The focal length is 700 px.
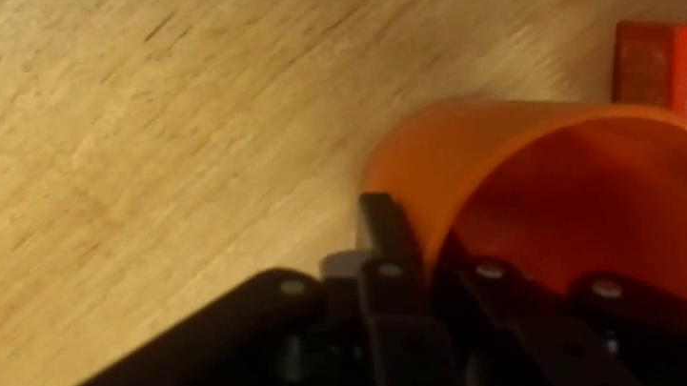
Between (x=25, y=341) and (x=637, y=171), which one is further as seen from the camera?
(x=25, y=341)

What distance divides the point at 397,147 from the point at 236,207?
0.186ft

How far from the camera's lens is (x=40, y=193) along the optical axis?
0.684 ft

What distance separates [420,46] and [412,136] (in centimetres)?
3.6

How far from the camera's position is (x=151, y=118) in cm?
20.8

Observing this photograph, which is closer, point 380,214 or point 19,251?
point 380,214

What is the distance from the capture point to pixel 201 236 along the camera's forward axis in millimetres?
222

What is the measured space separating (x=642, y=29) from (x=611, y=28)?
13mm

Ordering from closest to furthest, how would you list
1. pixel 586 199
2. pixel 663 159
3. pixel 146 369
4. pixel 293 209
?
pixel 146 369 → pixel 663 159 → pixel 586 199 → pixel 293 209

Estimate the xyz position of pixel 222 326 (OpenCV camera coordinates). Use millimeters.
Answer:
(-19, 21, 109)

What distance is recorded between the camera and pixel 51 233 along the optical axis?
0.213m

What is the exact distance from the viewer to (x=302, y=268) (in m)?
0.232

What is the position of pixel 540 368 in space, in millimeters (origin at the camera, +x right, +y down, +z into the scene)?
(26, 23, 98)

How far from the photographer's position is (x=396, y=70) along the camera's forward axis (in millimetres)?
217

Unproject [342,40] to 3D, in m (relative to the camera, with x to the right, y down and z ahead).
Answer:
(0.000, -0.046, 0.212)

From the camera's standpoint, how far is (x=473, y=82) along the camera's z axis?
0.223m

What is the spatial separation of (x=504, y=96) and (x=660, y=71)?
4.3 centimetres

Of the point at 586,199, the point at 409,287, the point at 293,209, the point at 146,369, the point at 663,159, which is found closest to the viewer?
the point at 146,369

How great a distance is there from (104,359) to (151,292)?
2.9 centimetres

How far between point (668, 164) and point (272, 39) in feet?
0.362

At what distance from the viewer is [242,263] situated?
0.228 meters

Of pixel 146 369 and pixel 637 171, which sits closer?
pixel 146 369

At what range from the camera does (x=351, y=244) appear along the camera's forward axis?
0.762 feet
